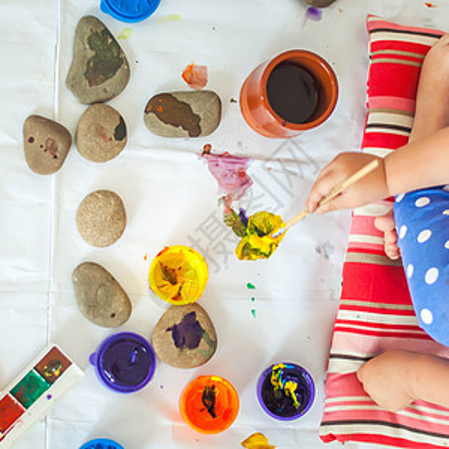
the painted stone at (96,63) width, estimated:
50 mm.
the painted stone at (96,63) len:
74 mm.
the stone with orange paint at (183,114) length:
67 mm.
the paintbrush distance to camera:
757 mm.
the stone with orange paint at (183,114) distance from lens:
831 mm.
